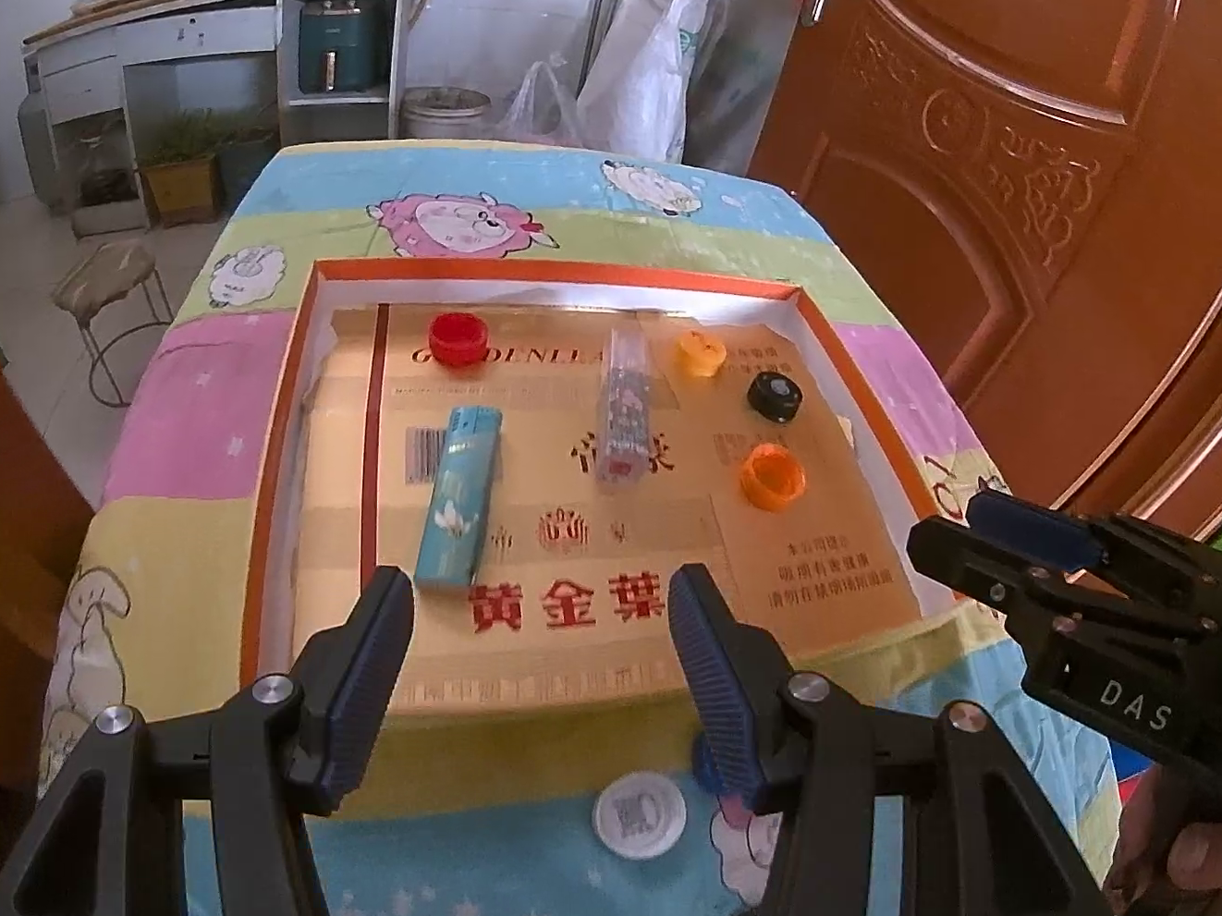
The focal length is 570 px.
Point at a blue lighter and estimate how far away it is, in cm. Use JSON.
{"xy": [458, 495], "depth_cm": 21.5}
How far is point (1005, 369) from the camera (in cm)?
50.0
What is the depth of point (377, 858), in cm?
13.7
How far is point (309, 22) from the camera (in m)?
1.17
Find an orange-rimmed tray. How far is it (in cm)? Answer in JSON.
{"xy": [277, 421], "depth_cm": 21.1}
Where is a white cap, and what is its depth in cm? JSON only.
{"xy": [640, 814], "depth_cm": 15.3}
